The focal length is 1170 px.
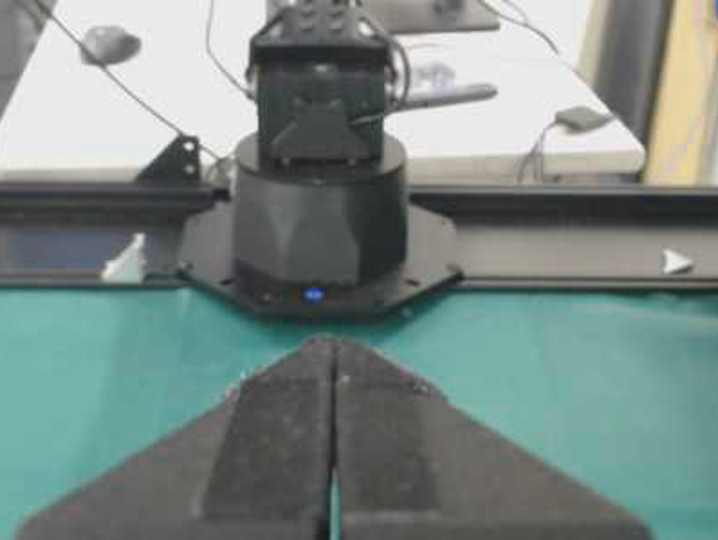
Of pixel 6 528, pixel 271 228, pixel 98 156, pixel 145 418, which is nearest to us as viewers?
pixel 6 528

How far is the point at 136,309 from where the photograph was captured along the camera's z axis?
794 mm

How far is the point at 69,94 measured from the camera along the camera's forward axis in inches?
49.64

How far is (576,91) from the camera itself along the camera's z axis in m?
1.365

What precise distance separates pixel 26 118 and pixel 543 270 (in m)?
0.589

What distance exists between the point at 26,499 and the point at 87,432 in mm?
66

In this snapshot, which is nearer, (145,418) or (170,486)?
(170,486)

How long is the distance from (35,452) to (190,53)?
82.4cm

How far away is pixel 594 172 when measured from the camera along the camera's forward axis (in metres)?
1.223

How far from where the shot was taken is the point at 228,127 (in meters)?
1.162

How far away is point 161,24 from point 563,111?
537 mm

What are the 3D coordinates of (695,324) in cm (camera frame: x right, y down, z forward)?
(22.8, 3.7, 80.0)

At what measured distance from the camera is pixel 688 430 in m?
0.683

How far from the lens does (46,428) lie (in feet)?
2.177

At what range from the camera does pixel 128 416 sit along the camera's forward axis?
0.678 meters

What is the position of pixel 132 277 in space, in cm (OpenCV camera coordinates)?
(-16.1, 0.5, 83.2)

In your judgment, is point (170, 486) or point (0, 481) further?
point (0, 481)

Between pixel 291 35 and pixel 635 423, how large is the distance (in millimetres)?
315

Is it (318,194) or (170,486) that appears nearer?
(170,486)

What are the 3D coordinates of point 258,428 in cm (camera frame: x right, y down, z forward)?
(-1.0, 1.6, 11.6)

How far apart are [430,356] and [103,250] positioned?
279 mm

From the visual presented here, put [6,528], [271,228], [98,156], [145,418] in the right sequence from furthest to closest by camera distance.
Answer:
1. [98,156]
2. [271,228]
3. [145,418]
4. [6,528]

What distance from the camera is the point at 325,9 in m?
0.755
